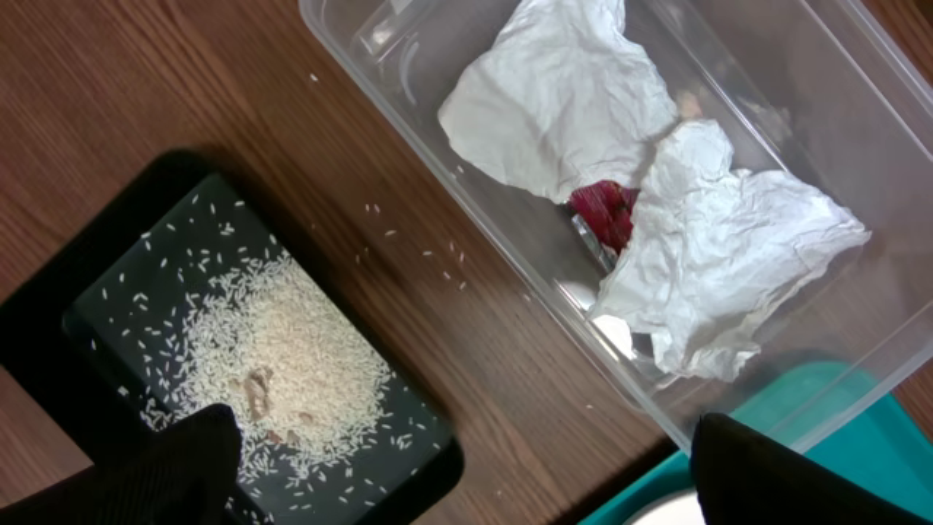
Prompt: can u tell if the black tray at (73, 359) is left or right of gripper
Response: Left.

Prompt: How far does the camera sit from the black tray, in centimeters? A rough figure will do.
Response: 33 centimetres.

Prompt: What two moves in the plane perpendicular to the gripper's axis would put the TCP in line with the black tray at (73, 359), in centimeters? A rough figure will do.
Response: 28 centimetres left; 13 centimetres down.

